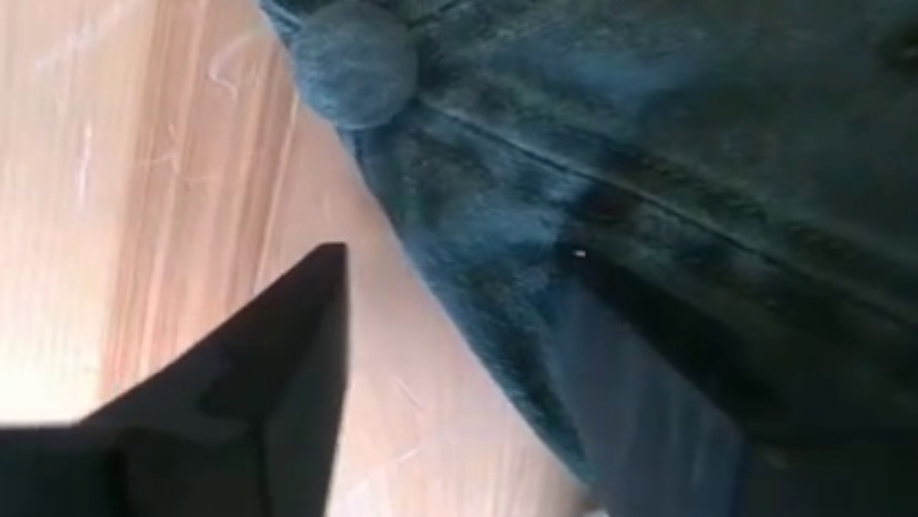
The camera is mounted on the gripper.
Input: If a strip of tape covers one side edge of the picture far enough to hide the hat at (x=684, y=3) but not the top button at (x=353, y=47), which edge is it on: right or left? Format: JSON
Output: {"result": "right"}
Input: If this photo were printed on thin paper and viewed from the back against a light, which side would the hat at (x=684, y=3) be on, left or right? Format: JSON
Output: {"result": "left"}
